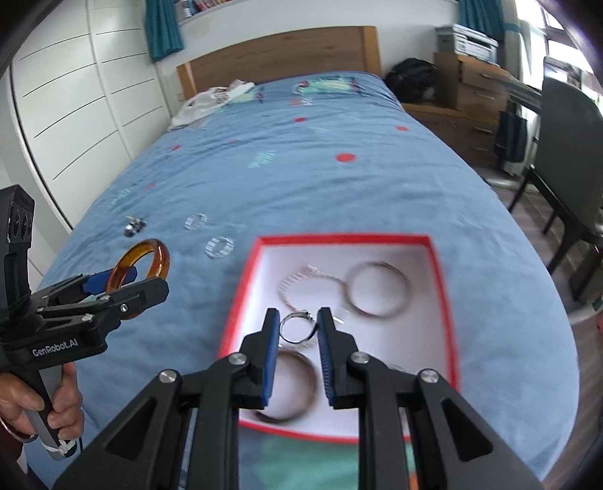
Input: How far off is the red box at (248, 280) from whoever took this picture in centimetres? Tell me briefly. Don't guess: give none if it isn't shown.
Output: Close to 24.3 cm.
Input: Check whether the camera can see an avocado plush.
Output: no
